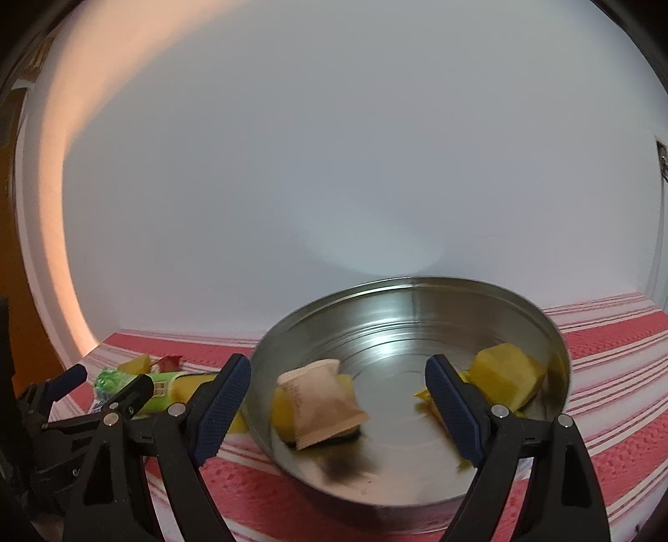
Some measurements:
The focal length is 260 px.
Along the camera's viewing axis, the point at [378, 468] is 158 millimeters out.
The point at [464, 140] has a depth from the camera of 227 millimeters.
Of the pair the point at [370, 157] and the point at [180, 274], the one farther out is the point at [180, 274].
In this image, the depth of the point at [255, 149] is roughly 269 millimeters.
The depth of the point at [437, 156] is 242 millimeters.
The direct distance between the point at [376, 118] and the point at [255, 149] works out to 148 millimeters.
